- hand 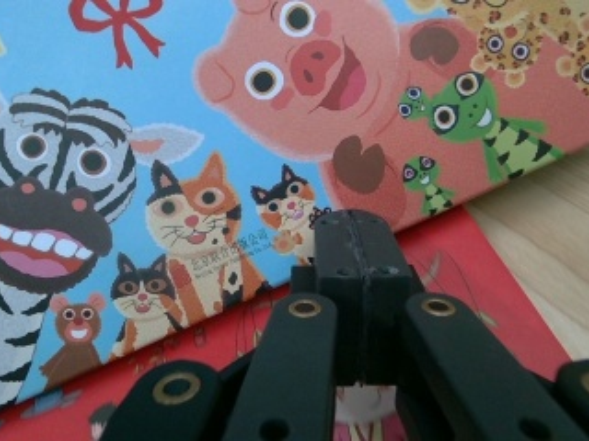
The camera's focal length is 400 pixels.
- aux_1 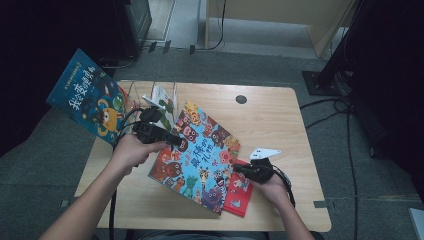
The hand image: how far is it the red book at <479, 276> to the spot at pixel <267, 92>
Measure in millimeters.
The estimated distance from the spot at pixel <267, 92> to the red book at <479, 276> is 74 millimeters.
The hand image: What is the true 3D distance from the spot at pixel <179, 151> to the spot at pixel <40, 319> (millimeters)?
The real-world distance between the spot at pixel <179, 151> and the spot at pixel <40, 319> is approximately 56 millimeters.
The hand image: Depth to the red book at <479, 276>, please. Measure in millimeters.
Measured from the camera, the red book at <479, 276> is 104 millimeters away.
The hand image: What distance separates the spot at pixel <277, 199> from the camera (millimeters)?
Looking through the camera, the spot at pixel <277, 199> is about 108 millimeters away.
